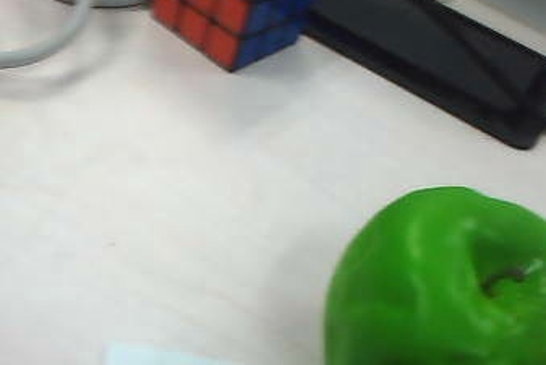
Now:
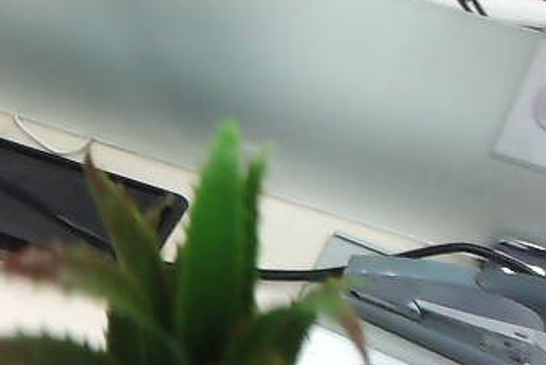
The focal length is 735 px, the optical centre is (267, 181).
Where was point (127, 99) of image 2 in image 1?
out of view
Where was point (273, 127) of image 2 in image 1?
out of view
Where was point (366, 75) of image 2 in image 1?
out of view
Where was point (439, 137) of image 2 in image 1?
out of view
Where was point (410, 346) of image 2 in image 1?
out of view
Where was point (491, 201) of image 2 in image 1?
out of view
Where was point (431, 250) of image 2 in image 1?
out of view
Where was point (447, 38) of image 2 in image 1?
out of view
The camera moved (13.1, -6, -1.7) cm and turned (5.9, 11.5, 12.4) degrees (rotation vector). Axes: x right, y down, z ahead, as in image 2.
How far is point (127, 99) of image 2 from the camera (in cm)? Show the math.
In image 1: out of view, so can't triangulate
Estimated depth ≈ 52.8 cm
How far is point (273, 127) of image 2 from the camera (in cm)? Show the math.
In image 1: out of view, so can't triangulate
Estimated depth ≈ 50.8 cm
